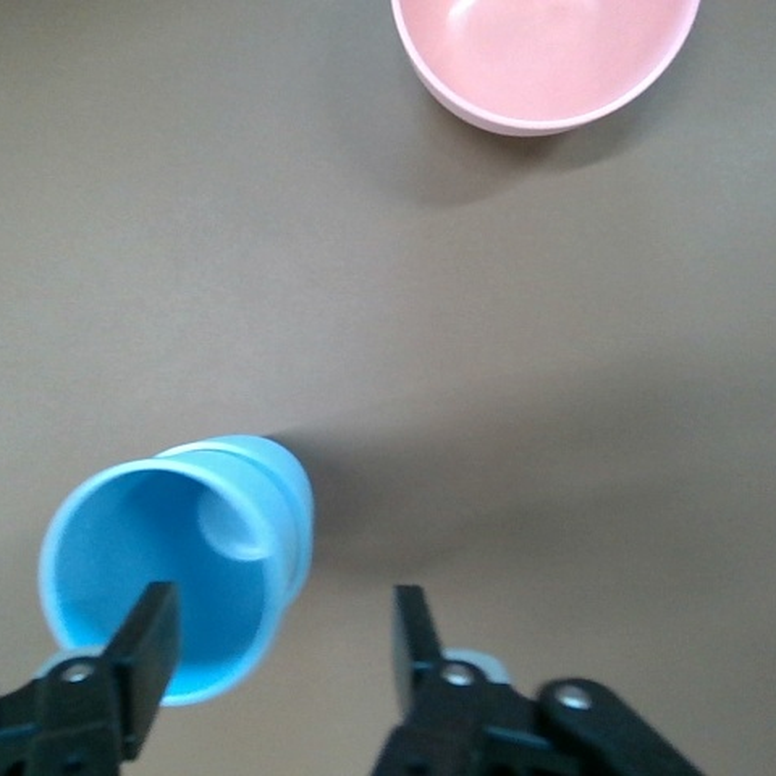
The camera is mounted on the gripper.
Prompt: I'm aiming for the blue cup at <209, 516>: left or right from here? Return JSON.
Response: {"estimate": "left"}

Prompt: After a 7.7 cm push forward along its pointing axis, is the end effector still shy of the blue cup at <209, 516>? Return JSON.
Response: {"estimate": true}

